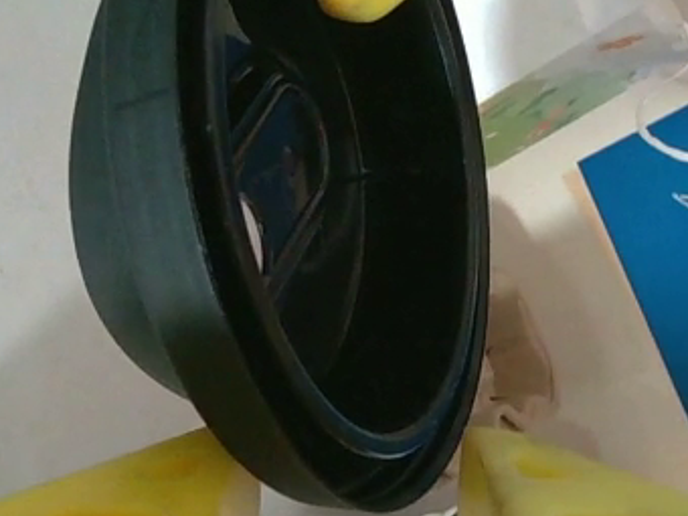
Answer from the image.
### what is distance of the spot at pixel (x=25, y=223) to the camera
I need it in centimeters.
36.9 cm

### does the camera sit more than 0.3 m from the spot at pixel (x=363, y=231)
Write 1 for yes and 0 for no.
0

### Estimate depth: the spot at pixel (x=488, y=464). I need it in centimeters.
8.2 cm

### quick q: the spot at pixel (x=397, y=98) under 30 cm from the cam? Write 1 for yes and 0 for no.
1

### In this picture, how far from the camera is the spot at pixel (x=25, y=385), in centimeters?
33.8 cm

